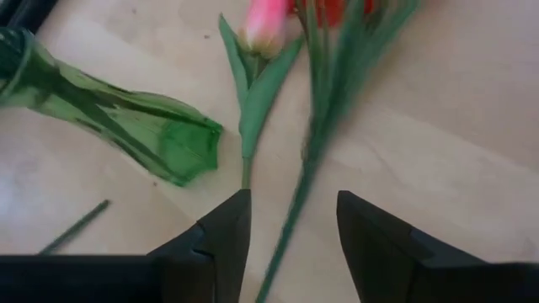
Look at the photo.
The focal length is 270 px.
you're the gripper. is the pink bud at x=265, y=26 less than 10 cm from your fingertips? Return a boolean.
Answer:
False
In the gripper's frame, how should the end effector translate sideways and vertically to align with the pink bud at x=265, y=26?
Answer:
1.5 cm to the left / 7.2 cm up
